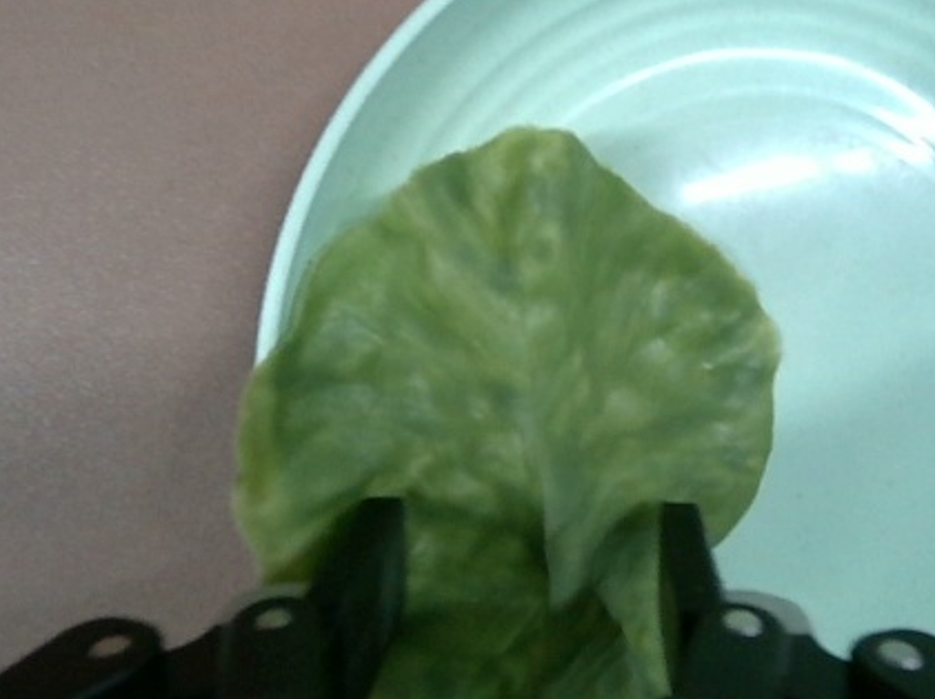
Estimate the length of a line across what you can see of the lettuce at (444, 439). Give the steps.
Real size ≈ 7.2 cm
Edges: (266, 359), (654, 535)
Size in the image = √((654 − 266)² + (535 − 359)²) = 426 px
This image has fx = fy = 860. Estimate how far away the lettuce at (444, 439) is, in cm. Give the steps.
Depth = focal length × real size ÷ size in the image = 860 × 7.2 ÷ 426 = 14.5 cm
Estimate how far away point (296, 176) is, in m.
0.173
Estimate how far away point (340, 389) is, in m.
0.140
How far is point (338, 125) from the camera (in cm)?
14.4
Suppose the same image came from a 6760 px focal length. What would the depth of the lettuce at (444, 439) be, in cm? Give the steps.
Depth = focal length × real size ÷ size in the image = 6760 × 7.2 ÷ 426 = 114.3 cm
